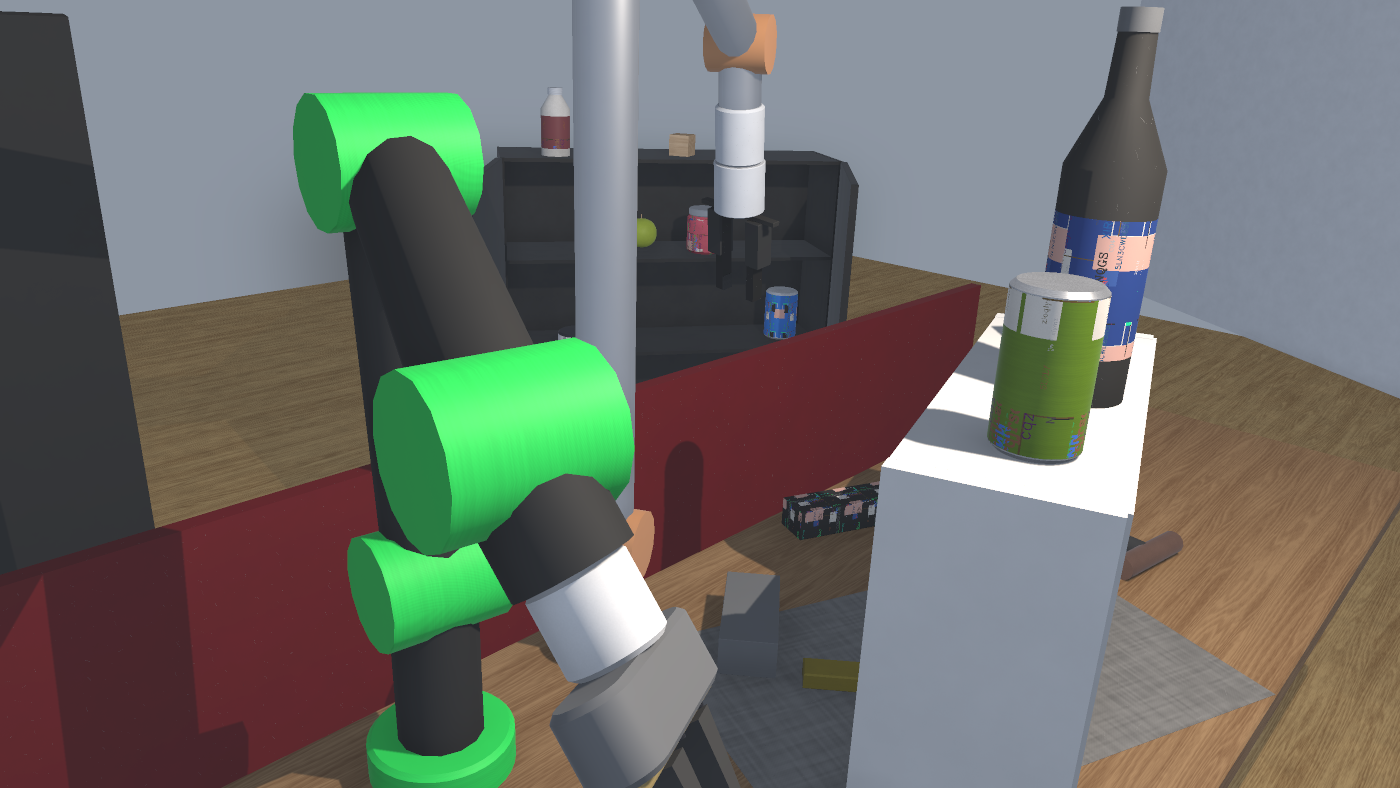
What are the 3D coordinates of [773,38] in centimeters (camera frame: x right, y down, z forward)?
(8.5, -41.2, 114.2)

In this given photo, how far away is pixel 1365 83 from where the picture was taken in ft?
13.48

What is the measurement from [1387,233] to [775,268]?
314.4cm

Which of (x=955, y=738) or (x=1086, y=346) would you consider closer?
(x=1086, y=346)

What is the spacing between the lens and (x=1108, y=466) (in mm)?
683

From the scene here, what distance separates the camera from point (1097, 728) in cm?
86.0

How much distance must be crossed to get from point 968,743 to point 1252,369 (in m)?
4.26

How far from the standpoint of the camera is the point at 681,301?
2.34m

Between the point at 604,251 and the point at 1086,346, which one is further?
the point at 604,251

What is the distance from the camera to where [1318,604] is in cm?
107.0

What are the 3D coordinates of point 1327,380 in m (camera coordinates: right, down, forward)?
(2.676, -0.058, 4.207)

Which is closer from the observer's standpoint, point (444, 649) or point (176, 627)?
point (444, 649)

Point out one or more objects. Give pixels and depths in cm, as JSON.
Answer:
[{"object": "can", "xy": [1047, 366], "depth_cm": 65.7}, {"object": "block", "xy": [749, 625], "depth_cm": 92.3}]

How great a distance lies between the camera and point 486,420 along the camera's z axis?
427mm

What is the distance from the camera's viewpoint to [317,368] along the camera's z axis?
386.8cm

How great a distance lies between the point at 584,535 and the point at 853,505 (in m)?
0.77

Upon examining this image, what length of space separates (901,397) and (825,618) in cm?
76.8

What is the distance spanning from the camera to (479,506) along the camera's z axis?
427 mm
